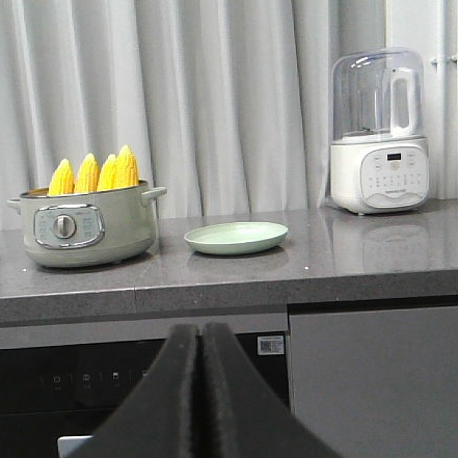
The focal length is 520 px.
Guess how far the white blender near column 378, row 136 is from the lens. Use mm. Approximately 1175 mm
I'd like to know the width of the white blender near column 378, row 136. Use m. Approximately 0.225 m
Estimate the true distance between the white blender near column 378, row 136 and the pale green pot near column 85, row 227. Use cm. Approximately 70.1 cm
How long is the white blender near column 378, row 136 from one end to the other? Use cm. Approximately 36.2 cm
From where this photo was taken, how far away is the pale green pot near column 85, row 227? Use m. Approximately 0.866 m
